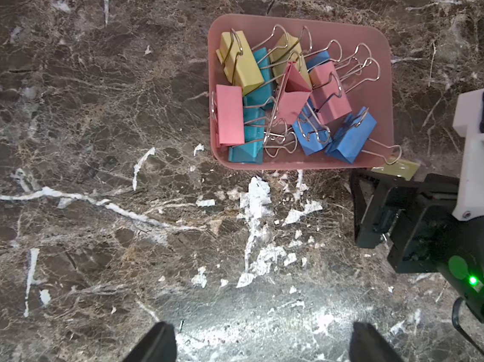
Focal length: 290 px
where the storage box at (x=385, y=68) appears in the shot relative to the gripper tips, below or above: Above
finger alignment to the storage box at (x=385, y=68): Right by 5.6 in, up by 1.7 in
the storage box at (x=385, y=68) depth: 13.0 in
